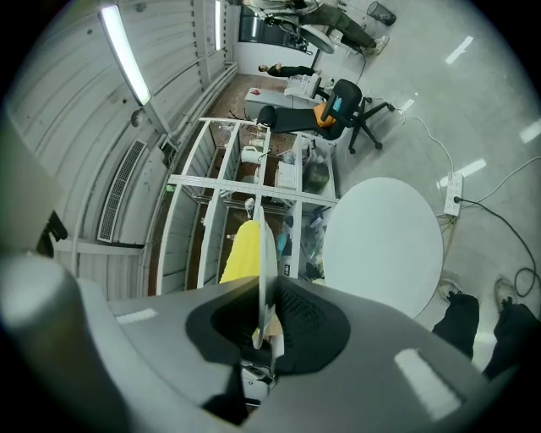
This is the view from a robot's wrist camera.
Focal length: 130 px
Operator: Find the distance between the point at (276,165) and the camera. In meters, please.
Robot: 2.00 metres
Operator: Find the distance between the point at (317,260) and the camera. In meters, please.
Robot: 1.27 metres
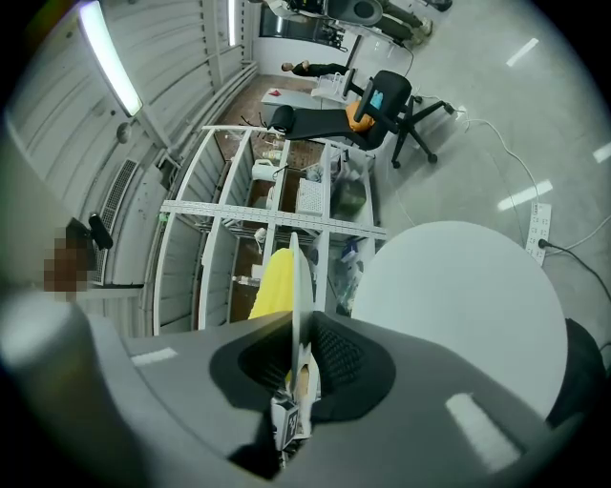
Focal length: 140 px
Operator: Find the distance between the point at (248,274) and the camera. In meters, please.
Robot: 1.48 metres
Operator: Find the distance between the point at (247,212) and the camera. In meters, please.
Robot: 0.99 metres
